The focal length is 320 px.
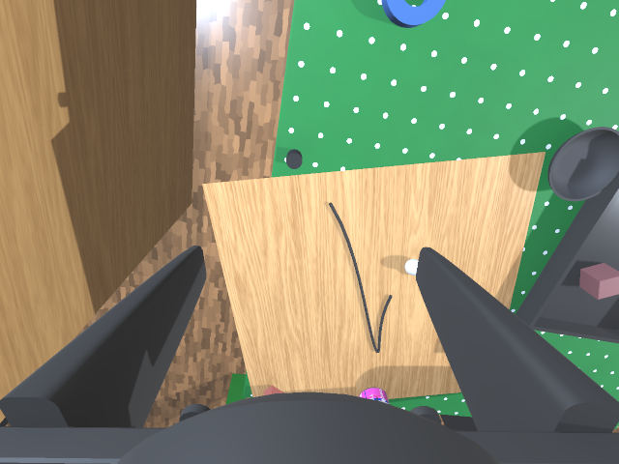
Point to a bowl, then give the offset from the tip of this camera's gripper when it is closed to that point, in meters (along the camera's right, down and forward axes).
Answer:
(585, 164), offset (0.358, -0.100, 0.282)

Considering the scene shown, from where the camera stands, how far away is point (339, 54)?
1.157 feet

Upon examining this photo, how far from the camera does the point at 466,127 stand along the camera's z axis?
39.1 cm

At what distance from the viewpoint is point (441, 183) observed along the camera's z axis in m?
0.42

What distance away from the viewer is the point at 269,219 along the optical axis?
17.05 inches

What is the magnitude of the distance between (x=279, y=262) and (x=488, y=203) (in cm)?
30.3

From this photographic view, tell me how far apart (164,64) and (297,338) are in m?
0.84

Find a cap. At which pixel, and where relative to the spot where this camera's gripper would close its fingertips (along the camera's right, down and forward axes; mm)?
(294,159), offset (-18, -99, 244)

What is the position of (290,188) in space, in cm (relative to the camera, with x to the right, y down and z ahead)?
(-2.5, -5.6, 41.6)

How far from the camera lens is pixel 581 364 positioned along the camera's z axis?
0.58m

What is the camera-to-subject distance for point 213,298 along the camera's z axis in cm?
158.4

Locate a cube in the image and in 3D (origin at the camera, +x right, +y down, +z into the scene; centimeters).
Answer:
(600, 280), at (41.5, 7.0, 45.3)

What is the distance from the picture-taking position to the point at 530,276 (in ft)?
1.61

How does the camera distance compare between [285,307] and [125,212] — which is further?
[125,212]

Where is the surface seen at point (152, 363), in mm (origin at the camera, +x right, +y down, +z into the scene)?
(-43, 36, 88)

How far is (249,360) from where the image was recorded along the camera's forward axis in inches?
21.30

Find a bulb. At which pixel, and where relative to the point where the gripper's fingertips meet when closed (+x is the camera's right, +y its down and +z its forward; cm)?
[411,267], offset (14.4, 3.7, 32.0)

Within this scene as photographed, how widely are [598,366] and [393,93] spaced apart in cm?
63.0

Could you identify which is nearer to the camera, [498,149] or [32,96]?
[498,149]

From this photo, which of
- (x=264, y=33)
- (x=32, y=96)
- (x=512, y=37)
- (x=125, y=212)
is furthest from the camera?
(x=264, y=33)

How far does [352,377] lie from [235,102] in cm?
105.0
